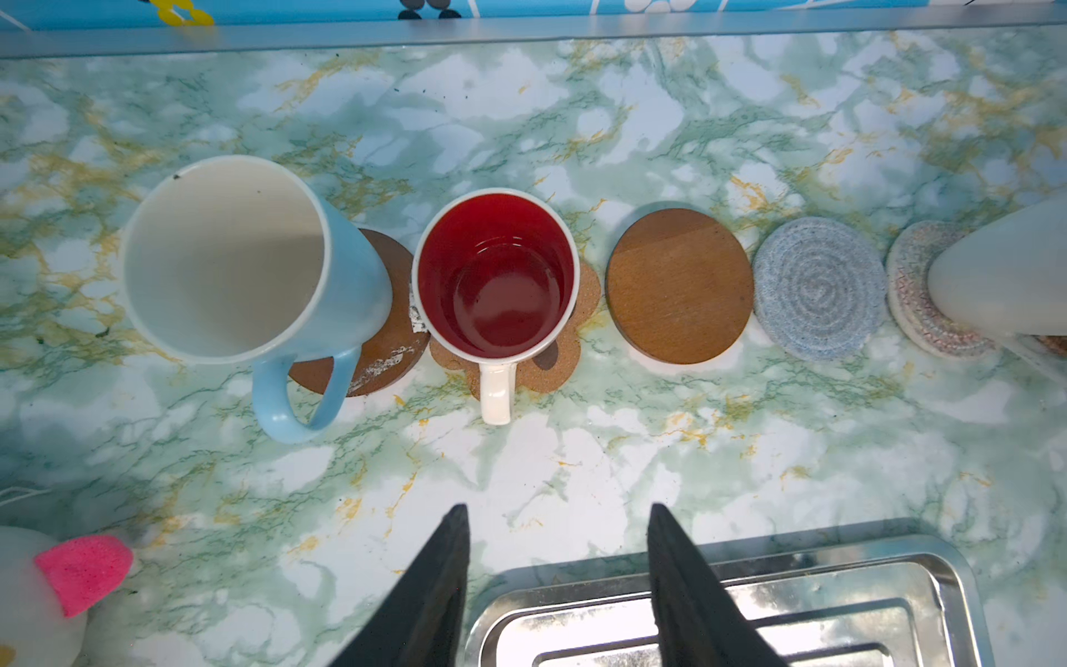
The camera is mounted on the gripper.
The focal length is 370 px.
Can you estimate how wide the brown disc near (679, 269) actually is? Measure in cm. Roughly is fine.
11

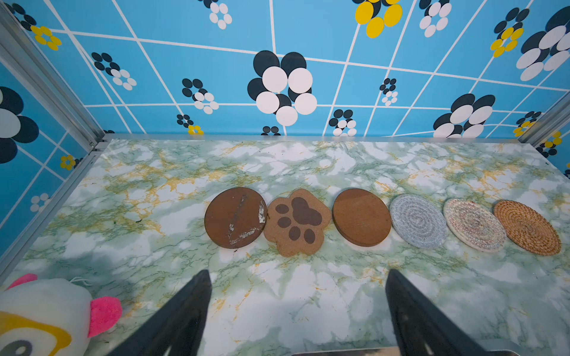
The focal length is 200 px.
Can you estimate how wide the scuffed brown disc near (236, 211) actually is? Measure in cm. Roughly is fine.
11

